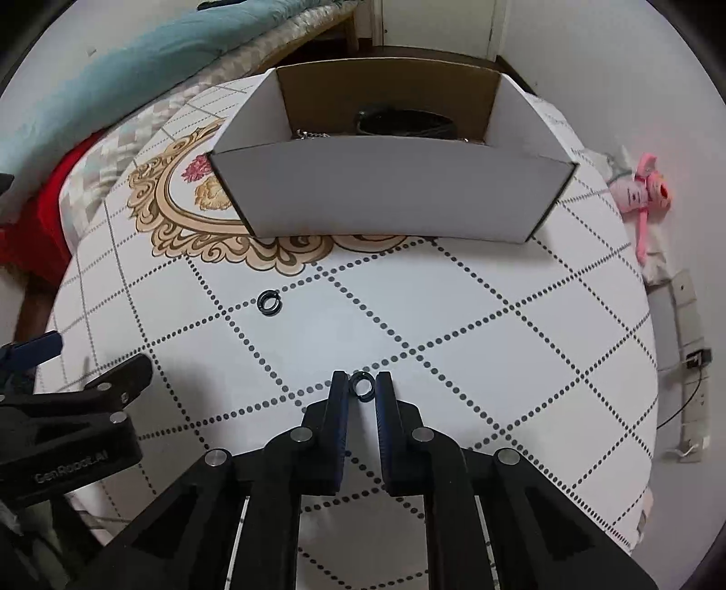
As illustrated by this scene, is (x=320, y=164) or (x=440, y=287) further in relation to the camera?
(x=440, y=287)

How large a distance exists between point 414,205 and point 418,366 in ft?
0.266

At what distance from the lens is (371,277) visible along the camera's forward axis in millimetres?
149

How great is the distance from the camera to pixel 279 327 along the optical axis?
141 mm

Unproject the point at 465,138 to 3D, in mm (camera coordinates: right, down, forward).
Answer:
(88, -143, 192)

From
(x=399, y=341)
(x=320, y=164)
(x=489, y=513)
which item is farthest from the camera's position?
(x=399, y=341)

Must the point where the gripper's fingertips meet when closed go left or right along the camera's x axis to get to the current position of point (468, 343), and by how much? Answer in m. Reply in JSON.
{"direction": "right", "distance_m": 0.053}

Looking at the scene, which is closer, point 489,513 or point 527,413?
point 489,513

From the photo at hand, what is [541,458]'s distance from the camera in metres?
0.107

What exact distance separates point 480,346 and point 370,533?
0.354 feet

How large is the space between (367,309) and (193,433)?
0.117 meters

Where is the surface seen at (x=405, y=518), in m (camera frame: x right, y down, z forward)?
(0.021, 0.098, 0.102)

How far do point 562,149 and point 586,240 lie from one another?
0.095 metres

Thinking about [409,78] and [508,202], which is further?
[409,78]

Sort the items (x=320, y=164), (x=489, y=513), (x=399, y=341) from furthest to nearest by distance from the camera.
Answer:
(x=399, y=341)
(x=320, y=164)
(x=489, y=513)

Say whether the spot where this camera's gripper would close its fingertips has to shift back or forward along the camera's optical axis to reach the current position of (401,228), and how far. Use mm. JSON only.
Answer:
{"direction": "forward", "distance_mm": 24}

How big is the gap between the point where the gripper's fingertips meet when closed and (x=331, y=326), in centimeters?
3.3

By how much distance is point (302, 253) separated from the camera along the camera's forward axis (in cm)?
15.7

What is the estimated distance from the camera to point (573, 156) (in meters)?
0.090

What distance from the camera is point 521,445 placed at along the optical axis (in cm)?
11.1

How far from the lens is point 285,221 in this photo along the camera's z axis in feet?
0.491

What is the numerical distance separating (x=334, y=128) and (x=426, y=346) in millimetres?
185

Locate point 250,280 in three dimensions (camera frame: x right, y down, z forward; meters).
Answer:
(-0.064, -0.016, 0.152)

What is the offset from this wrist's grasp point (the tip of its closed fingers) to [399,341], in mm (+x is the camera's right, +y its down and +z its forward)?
(18, -20, 6)

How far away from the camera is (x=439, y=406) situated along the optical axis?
122 millimetres

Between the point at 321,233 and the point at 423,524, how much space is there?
0.166 m

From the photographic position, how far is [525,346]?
0.130 metres
